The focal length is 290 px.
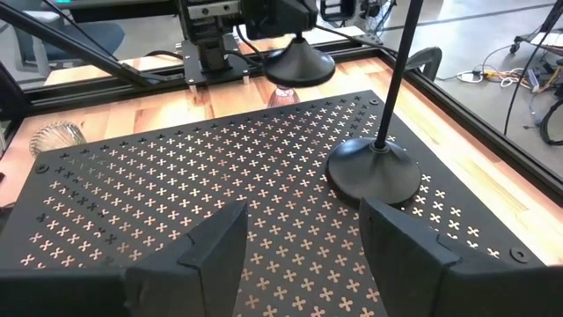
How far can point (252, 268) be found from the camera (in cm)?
16.9

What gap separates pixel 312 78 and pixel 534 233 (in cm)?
32.0

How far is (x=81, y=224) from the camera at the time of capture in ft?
0.633

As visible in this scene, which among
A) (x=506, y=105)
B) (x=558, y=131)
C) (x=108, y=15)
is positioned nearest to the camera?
(x=108, y=15)

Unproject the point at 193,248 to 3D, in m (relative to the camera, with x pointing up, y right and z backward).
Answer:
(-0.020, -0.019, -0.065)

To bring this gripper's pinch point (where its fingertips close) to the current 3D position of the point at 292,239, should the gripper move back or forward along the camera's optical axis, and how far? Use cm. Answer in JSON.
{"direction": "forward", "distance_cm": 7.2}

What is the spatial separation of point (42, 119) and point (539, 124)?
241.9 centimetres

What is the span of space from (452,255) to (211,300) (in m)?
0.055

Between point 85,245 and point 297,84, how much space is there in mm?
196

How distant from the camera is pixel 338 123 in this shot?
261mm

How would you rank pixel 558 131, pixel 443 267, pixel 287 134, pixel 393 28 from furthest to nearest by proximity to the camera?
1. pixel 393 28
2. pixel 558 131
3. pixel 287 134
4. pixel 443 267

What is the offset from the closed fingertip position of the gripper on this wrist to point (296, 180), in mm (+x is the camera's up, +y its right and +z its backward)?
(3, 2, -107)

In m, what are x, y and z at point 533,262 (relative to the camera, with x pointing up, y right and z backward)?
(-0.060, 0.149, -0.165)

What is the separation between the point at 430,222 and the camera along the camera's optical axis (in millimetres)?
186

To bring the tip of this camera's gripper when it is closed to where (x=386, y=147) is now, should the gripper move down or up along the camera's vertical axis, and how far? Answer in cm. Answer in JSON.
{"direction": "up", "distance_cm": 2.7}

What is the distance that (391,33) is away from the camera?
2.797 metres

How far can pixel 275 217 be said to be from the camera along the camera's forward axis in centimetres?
19.3

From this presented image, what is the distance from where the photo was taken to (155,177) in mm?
221

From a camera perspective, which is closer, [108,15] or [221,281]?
[221,281]

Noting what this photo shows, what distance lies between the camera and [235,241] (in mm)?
81

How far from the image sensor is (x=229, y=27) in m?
0.283

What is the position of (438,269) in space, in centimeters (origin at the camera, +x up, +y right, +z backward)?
(-2.4, 3.5, -6.2)

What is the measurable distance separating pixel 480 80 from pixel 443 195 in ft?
8.091

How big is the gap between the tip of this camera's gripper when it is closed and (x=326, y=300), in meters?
0.076

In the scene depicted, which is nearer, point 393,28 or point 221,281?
point 221,281

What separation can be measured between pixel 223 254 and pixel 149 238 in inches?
5.41

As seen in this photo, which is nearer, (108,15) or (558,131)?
(108,15)
